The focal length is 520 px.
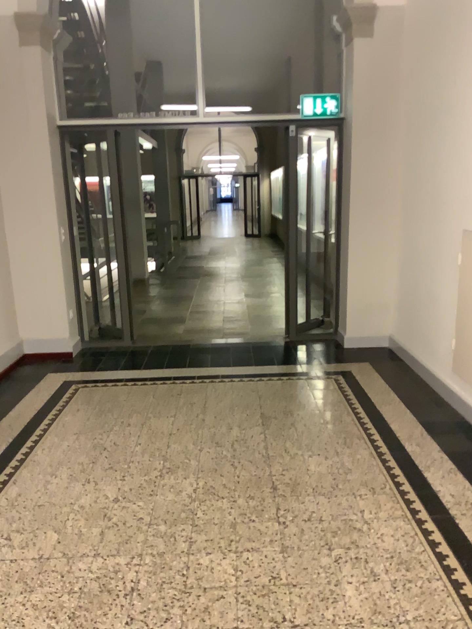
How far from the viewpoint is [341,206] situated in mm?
4836

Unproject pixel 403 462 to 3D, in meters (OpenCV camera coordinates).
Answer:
(0.94, 0.87, 2.90)

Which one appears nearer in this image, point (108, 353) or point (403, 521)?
point (403, 521)

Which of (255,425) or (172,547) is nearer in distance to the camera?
(172,547)

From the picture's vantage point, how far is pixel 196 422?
11.4 ft

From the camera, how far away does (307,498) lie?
2578 millimetres

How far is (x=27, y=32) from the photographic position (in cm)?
442

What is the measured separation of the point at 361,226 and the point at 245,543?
331cm

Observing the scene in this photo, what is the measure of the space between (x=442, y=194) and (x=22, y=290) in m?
3.73

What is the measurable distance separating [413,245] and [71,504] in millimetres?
3272

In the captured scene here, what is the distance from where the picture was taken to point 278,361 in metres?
4.58

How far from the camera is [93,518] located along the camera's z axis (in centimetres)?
246

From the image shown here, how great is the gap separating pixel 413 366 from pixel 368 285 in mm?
917

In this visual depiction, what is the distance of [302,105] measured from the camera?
4906 millimetres

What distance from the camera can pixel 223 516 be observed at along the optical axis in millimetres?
2455

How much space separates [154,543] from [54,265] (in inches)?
127

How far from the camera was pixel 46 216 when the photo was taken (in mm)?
4766

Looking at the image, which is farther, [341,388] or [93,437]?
[341,388]

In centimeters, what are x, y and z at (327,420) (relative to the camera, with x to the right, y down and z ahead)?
(62, 76, 348)

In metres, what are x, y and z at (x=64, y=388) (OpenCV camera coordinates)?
(-1.37, 0.65, 4.15)

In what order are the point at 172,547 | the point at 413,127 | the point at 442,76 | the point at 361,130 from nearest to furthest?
1. the point at 172,547
2. the point at 442,76
3. the point at 413,127
4. the point at 361,130

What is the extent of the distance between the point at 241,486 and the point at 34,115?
3723mm

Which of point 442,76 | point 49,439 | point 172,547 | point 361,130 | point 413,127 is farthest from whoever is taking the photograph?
point 361,130
